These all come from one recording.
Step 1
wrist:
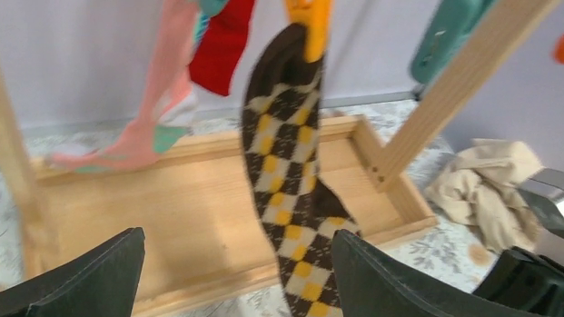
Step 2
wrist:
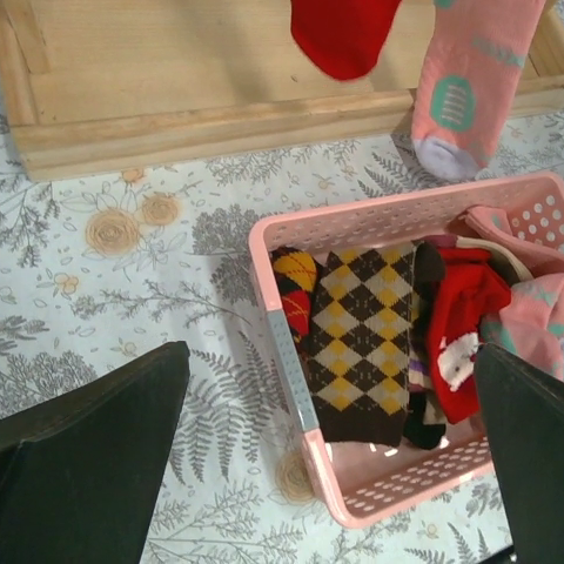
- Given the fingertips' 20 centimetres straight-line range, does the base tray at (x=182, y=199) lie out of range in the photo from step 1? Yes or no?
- yes
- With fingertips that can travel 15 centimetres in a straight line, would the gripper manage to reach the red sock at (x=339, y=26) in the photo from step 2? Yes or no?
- no
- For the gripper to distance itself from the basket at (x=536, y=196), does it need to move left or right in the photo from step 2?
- left
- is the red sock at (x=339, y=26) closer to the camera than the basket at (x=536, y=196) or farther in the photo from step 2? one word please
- closer
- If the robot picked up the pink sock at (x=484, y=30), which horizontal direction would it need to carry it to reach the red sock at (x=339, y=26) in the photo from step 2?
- left
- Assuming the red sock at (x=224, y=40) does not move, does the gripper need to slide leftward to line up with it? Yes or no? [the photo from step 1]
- yes
